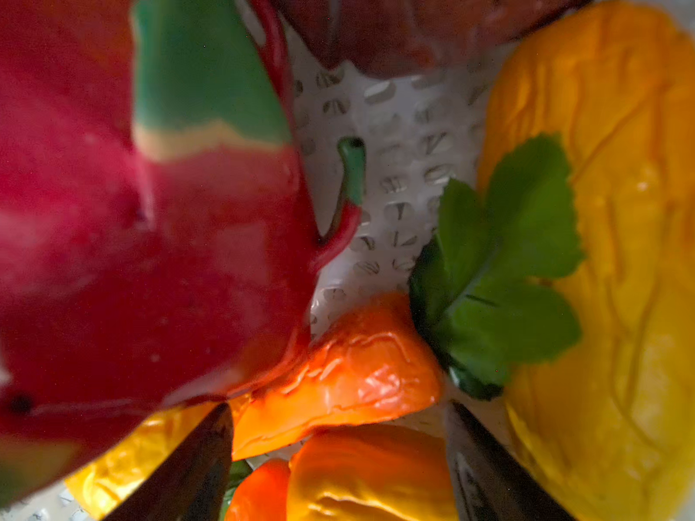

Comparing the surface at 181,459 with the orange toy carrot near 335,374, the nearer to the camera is the surface at 181,459.
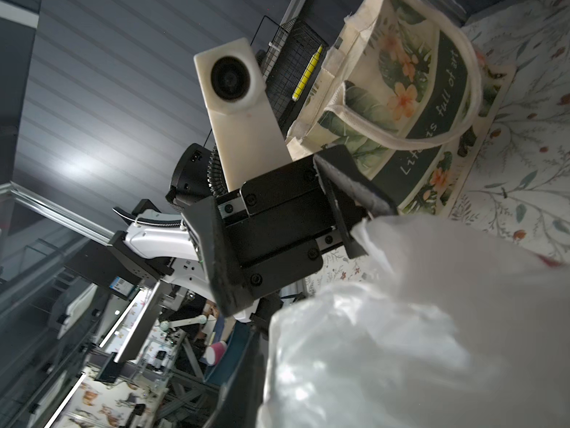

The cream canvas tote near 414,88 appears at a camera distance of 30.1 centimetres.
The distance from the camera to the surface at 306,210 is 16.1 centimetres.
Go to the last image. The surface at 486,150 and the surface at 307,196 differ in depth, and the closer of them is the surface at 307,196.
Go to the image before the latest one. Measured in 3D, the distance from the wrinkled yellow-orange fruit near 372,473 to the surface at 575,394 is 7.0 centimetres.
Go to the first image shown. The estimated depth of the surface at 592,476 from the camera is 6.3 centimetres.
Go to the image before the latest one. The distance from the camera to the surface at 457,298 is 8.2 centimetres.
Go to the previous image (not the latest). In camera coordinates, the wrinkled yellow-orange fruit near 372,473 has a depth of 10.3 centimetres.
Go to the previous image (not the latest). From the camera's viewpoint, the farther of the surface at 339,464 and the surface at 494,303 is the surface at 339,464.
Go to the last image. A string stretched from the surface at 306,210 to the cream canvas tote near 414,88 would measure 24.6 centimetres.
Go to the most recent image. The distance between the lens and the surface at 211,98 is 13.8 centimetres.
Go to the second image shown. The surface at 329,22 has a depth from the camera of 62.9 centimetres.
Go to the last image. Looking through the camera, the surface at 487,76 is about 39.1 centimetres away.
